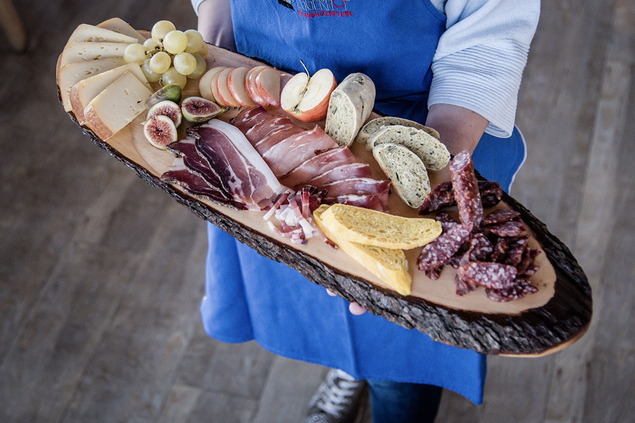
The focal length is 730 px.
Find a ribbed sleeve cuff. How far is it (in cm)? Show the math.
Location: (482, 83)
Endpoints: (433, 73), (517, 91)
Size in pixels = √((517 - 433)² + (91 - 73)²) = 86 px
True size ≈ 10.9 cm
Distance = focal length × true size / size in pixels = 730 × 10.9 / 86 = 92.5 cm
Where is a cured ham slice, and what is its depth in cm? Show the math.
Location: (237, 164)
Endpoints: (201, 126), (271, 203)
Size in pixels = √((271 - 201)² + (203 - 126)²) = 104 px
True size ≈ 12.8 cm
Distance = focal length × true size / size in pixels = 730 × 12.8 / 104 = 89.8 cm
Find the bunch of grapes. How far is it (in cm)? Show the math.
Location: (169, 54)
Endpoints: (123, 53), (206, 56)
Size in pixels = √((206 - 123)² + (56 - 53)²) = 83 px
True size ≈ 11.2 cm
Distance = focal length × true size / size in pixels = 730 × 11.2 / 83 = 98.5 cm
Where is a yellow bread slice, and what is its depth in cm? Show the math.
Location: (379, 227)
Endpoints: (321, 219), (437, 236)
Size in pixels = √((437 - 321)² + (236 - 219)²) = 117 px
True size ≈ 13.2 cm
Distance = focal length × true size / size in pixels = 730 × 13.2 / 117 = 82.4 cm
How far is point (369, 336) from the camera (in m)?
1.038
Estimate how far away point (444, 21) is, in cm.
93.1
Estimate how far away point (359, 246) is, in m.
0.822
